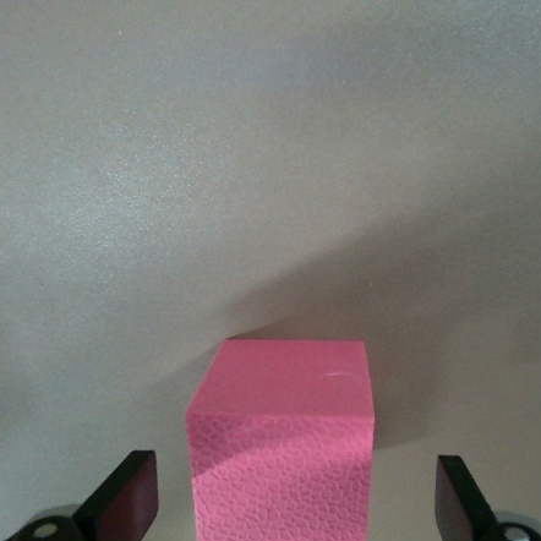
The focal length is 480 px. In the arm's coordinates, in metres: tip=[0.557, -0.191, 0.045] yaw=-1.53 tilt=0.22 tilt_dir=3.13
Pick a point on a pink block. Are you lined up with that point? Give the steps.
Pink block: pixel (280, 415)
Spot straight below the gripper: (297, 478)
Error right in the picture: about -0.004 m
Error up in the picture: about 0.029 m
Picture right, in the arm's axes = (cos(yaw), sin(yaw)) = (cos(-1.53), sin(-1.53)) = (0.041, -0.999)
Picture up, in the arm's axes = (-sin(yaw), cos(yaw)) = (0.999, 0.041)
Move = error right * picture right + error up * picture up = -0.004 * (0.041, -0.999) + 0.029 * (0.999, 0.041) = (0.029, 0.005) m
New position = tip + move = (0.557, -0.191) + (0.029, 0.005) = (0.586, -0.186) m
Length of the move = sqrt(0.029^2 + 0.005^2) = 0.029 m
Lined up (within 0.02 m)? 0.029 >= 0.02, so no
